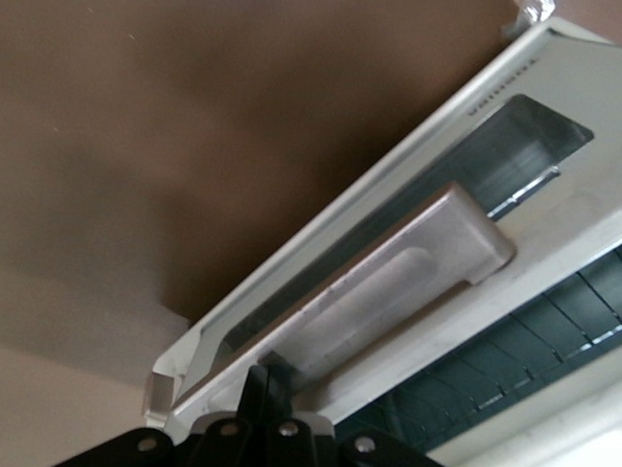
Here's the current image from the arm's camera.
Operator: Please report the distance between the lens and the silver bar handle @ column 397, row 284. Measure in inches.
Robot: ~5.7 inches
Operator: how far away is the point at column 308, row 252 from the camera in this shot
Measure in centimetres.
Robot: ~30.2 centimetres
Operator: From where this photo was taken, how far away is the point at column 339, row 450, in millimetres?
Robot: ~107 millimetres
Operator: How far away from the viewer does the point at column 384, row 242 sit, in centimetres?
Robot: ~14.3 centimetres
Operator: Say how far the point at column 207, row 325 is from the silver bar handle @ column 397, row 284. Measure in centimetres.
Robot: ~22.8 centimetres
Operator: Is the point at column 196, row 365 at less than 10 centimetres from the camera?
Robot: nope
